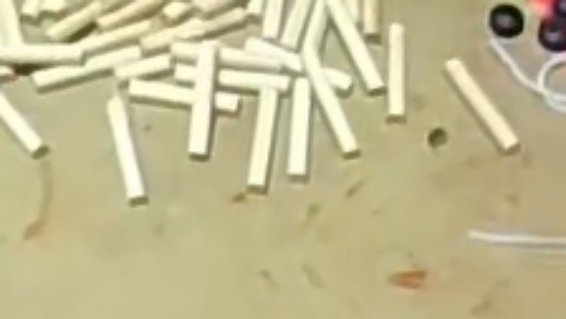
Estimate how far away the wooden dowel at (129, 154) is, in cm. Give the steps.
Endpoints: (114, 92), (137, 203)
Actual span ≈ 2.9 cm
Apparent span = √((137 − 114)² + (203 − 92)²) = 113 px
Focal length ≈ 1430 px
Depth = focal length × actual span ÷ apparent span = 1430 × 2.9 ÷ 113 = 36.7 cm
